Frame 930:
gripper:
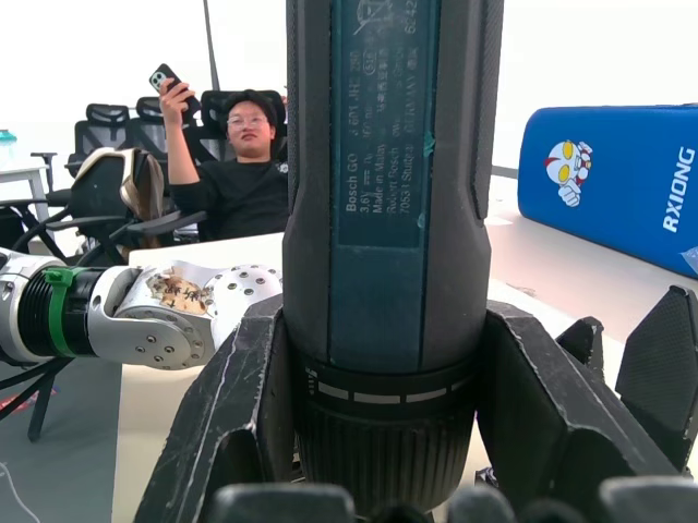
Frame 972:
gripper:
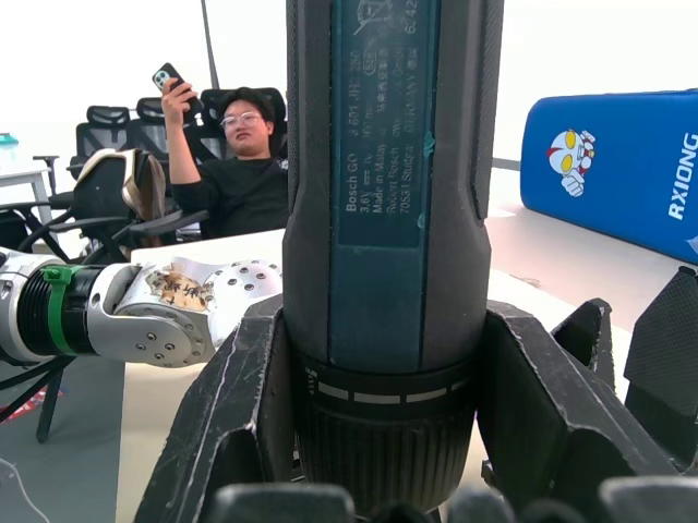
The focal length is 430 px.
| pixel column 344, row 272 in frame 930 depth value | 66 millimetres |
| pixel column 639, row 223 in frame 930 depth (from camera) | 553 millimetres |
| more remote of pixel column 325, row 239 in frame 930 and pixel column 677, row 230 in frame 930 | pixel column 677, row 230 in frame 930 |
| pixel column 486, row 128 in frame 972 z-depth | 65 millimetres |
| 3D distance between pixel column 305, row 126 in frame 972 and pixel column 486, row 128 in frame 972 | 28 millimetres |
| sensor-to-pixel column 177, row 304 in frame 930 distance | 246 millimetres |
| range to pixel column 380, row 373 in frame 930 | 69 millimetres |
